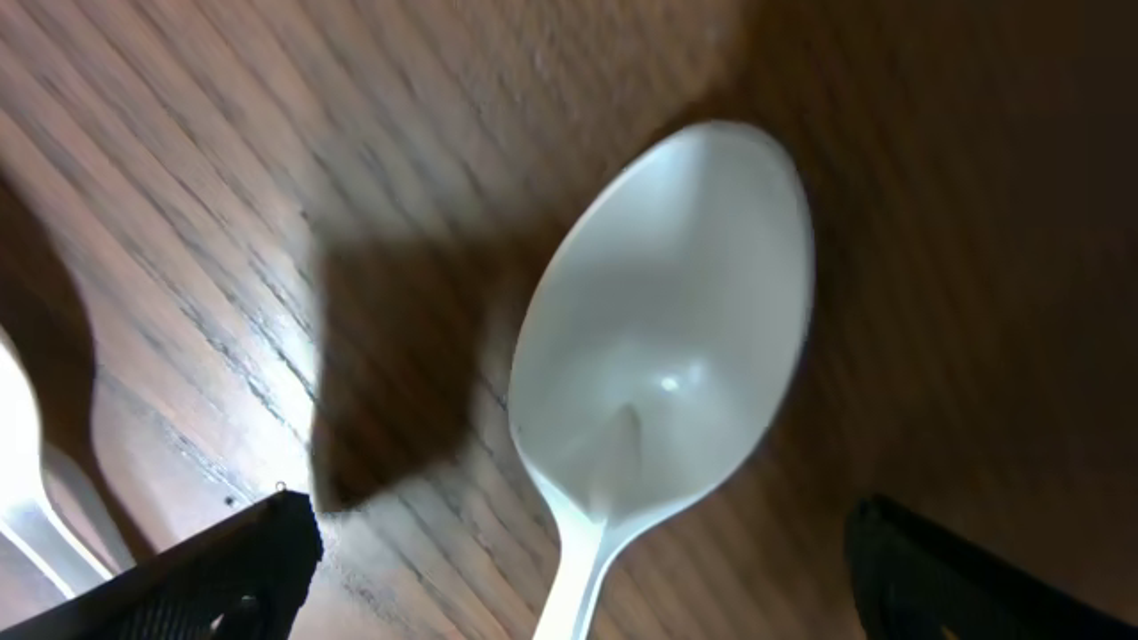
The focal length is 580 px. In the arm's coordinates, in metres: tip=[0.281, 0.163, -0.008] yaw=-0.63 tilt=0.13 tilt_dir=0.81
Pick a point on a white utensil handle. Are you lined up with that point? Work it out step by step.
White utensil handle: pixel (32, 527)
Spot straight below the gripper: (568, 515)
Gap right in the picture ≈ -0.088 m
Gap up in the picture ≈ -0.001 m
Picture right, in the arm's axes = (cos(yaw), sin(yaw)) = (cos(-0.63), sin(-0.63)) = (0.808, -0.589)
Picture up, in the arm's axes = (-sin(yaw), cos(yaw)) = (0.589, 0.808)
Move = gap right × picture right + gap up × picture up = -0.088 × (0.808, -0.589) + (-0.001) × (0.589, 0.808) = (-0.072, 0.051) m
Goal = tip + move = (0.281, 0.163) + (-0.072, 0.051) = (0.209, 0.214) m
Distance to move = √((-0.072)² + 0.051²) = 0.088 m
Lined up (within 0.02 m)? 0.088 ≥ 0.02, so no
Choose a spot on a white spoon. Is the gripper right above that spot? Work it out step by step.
White spoon: pixel (662, 338)
Spot straight below the gripper: (568, 515)
Gap right in the picture ≈ 0.015 m
Gap up in the picture ≈ 0.032 m
Picture right, in the arm's axes = (cos(yaw), sin(yaw)) = (cos(-0.63), sin(-0.63)) = (0.808, -0.589)
Picture up, in the arm's axes = (-sin(yaw), cos(yaw)) = (0.589, 0.808)
Move = gap right × picture right + gap up × picture up = 0.015 × (0.808, -0.589) + 0.032 × (0.589, 0.808) = (0.031, 0.017) m
Goal = tip + move = (0.281, 0.163) + (0.031, 0.017) = (0.312, 0.180) m
Distance to move = √(0.031² + 0.017²) = 0.035 m
Lined up (within 0.02 m)? 0.035 ≥ 0.02, so no
